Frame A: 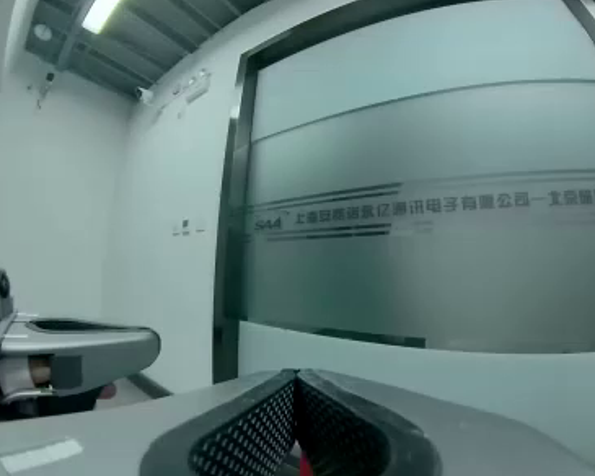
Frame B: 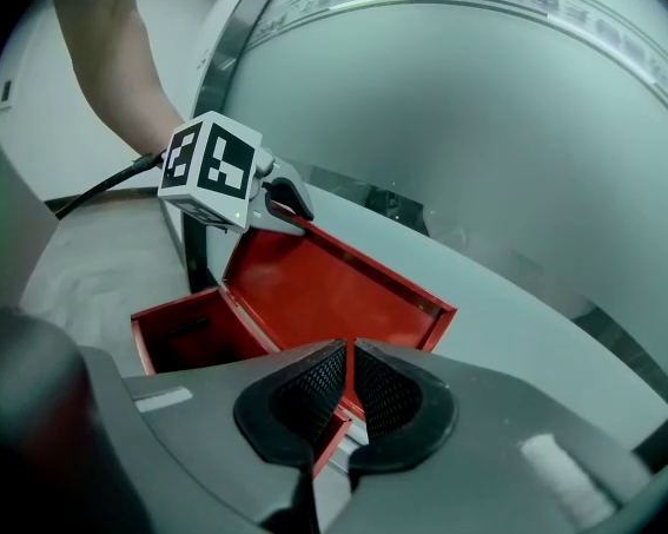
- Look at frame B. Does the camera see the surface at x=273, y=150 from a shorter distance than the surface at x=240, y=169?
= no
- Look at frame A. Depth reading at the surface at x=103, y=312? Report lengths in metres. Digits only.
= 2.28
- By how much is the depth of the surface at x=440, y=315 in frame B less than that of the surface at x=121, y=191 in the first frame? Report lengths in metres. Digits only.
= 2.24
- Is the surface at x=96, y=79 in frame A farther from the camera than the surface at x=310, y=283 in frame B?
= yes
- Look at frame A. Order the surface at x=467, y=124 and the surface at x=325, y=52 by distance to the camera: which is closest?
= surface at x=467, y=124
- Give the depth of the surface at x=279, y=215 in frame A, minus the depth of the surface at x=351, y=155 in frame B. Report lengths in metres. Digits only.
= 1.00
